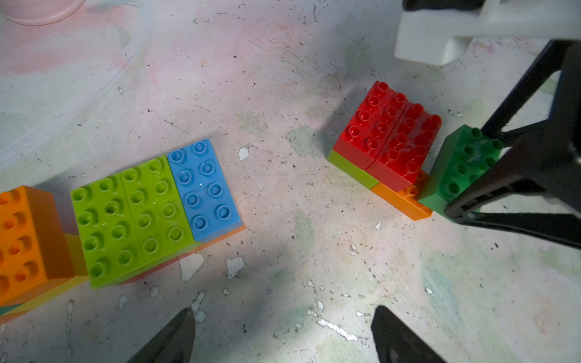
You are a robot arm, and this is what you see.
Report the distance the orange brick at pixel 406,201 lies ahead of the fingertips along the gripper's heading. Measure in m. about 0.084 m
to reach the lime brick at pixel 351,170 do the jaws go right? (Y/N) Y
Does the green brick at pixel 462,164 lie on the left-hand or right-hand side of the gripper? right
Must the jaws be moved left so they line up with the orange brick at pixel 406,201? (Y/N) N
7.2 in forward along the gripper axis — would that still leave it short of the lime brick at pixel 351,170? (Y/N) N
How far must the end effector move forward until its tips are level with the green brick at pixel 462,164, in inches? about 2.8 in
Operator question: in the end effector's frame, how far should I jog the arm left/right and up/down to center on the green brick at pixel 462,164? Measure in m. right: 0.123 m and up: 0.042 m
